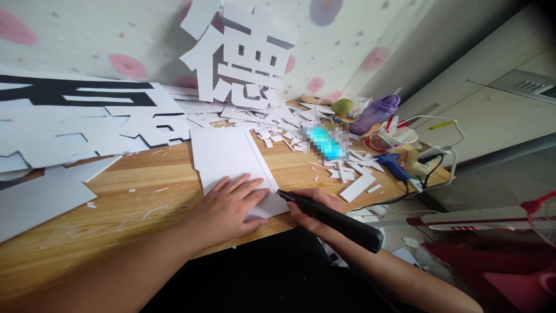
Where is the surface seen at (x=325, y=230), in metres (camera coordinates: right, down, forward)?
(0.067, 0.141, 0.192)

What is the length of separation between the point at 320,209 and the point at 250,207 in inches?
4.18

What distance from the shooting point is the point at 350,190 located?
315 mm

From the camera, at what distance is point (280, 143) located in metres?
0.389

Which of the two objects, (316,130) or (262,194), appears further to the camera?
(316,130)

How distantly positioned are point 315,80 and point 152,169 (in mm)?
671

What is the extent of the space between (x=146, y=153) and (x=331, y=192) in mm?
417

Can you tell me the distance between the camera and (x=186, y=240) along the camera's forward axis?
16.2 cm

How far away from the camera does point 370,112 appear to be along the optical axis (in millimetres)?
439

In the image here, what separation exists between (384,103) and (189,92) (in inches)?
23.21

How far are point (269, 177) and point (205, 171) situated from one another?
131 mm

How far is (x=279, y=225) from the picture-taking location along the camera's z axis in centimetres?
23.7

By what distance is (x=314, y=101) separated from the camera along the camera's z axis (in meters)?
0.603

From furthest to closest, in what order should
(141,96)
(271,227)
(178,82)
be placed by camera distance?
(178,82) → (141,96) → (271,227)

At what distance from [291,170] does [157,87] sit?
485mm

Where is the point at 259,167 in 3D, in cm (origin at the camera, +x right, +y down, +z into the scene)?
(-4.1, 3.9, 30.9)

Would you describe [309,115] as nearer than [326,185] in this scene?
No

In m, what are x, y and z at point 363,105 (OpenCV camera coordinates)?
(0.363, -0.280, 0.579)

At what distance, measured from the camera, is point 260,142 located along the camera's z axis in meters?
0.373

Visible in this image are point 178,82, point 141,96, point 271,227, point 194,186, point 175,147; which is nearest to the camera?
point 271,227

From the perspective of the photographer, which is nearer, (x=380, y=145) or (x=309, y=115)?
(x=380, y=145)

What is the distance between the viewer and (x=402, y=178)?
370 millimetres

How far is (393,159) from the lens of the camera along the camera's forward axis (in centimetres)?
40.2
